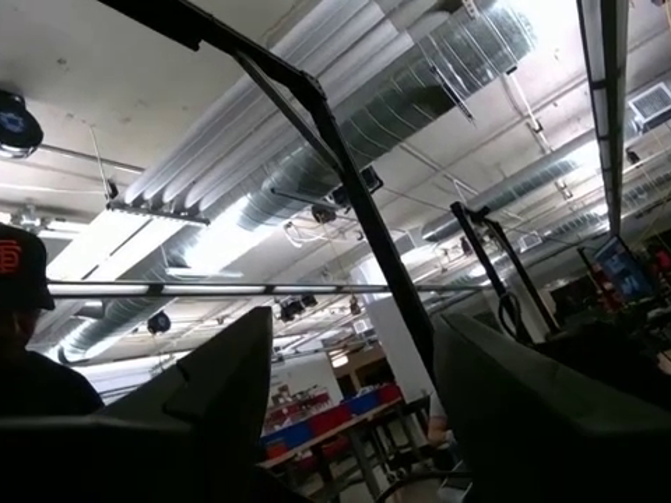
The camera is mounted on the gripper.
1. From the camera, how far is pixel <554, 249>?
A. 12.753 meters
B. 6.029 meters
B
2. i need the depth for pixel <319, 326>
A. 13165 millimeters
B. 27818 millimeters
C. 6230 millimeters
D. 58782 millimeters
C
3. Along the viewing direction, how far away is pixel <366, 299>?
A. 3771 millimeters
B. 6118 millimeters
B
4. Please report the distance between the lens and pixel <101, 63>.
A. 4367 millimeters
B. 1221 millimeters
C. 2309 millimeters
C
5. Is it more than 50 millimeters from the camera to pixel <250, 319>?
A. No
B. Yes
B
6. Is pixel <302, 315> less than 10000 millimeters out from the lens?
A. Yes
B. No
A
